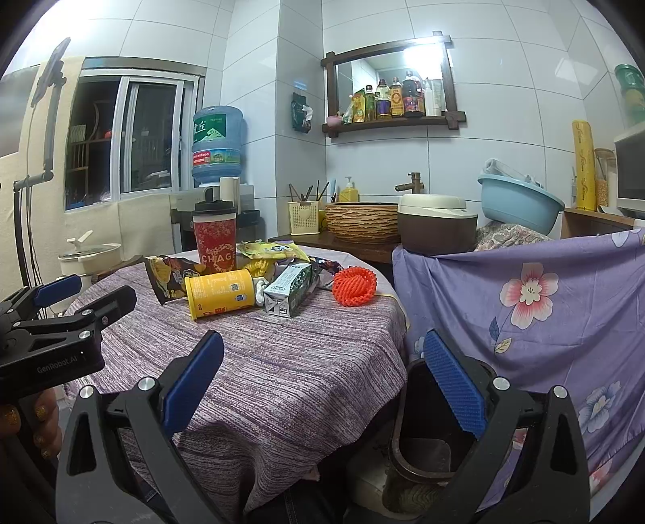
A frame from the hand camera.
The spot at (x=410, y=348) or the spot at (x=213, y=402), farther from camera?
spot at (x=410, y=348)
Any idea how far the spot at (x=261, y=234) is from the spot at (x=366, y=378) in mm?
1034
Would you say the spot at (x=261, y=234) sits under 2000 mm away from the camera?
yes
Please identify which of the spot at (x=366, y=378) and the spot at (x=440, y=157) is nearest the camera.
spot at (x=366, y=378)
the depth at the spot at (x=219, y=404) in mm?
201
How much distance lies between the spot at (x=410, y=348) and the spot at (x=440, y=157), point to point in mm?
864
